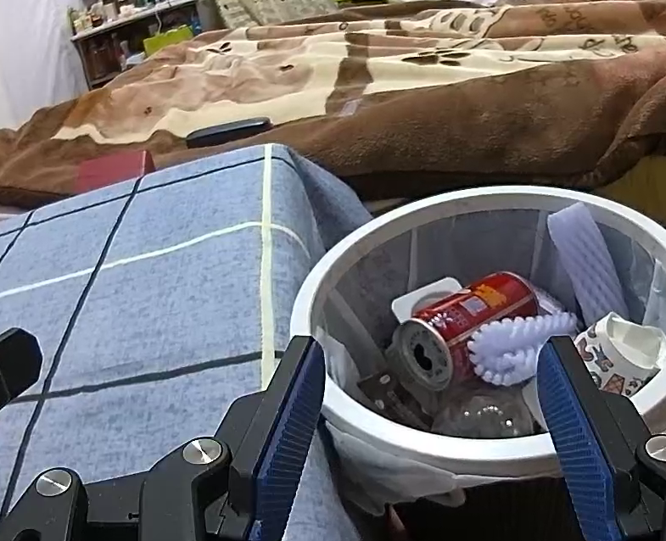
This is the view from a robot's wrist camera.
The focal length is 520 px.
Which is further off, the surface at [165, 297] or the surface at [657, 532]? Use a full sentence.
From the camera's viewpoint, the farther of the surface at [165, 297] and the surface at [657, 532] is the surface at [165, 297].
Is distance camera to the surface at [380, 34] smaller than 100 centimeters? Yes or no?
no
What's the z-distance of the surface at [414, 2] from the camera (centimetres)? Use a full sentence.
The image puts the surface at [414, 2] at a depth of 164 centimeters.
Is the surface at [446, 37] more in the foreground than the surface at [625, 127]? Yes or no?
no
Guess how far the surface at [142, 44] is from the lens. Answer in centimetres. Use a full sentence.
The distance from the camera to the surface at [142, 44] is 233 centimeters.
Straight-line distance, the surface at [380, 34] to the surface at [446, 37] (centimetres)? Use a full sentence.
The surface at [380, 34] and the surface at [446, 37] sit about 21 centimeters from each other.
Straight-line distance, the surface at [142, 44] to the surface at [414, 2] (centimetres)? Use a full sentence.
The distance of the surface at [142, 44] from the surface at [414, 2] is about 144 centimeters.
